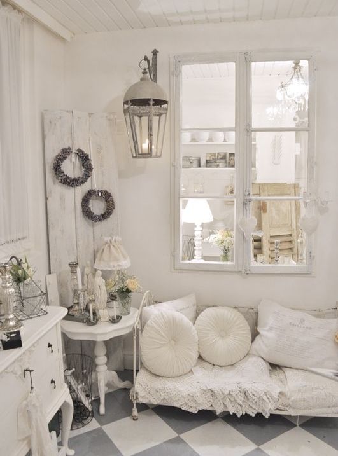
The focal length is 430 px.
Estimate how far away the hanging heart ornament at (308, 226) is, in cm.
313.1
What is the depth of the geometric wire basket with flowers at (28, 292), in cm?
231.2
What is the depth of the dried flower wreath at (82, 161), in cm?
310.5
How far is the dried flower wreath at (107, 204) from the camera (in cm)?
322.1
